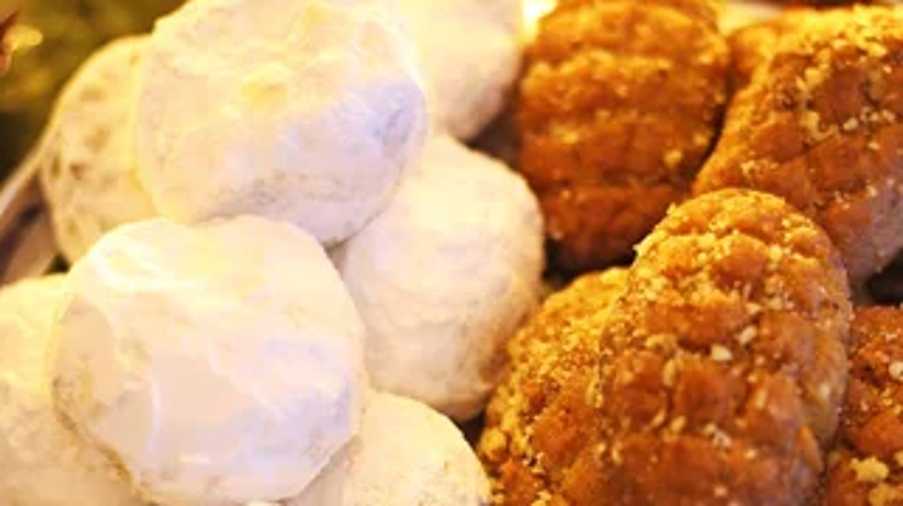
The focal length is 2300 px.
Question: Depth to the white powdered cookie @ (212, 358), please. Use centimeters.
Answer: About 36.8 cm

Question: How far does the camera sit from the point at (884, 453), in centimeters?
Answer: About 36.7 cm

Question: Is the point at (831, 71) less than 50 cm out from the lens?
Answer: Yes

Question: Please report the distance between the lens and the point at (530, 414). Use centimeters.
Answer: About 39.8 cm

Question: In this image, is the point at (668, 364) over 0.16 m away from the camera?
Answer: Yes

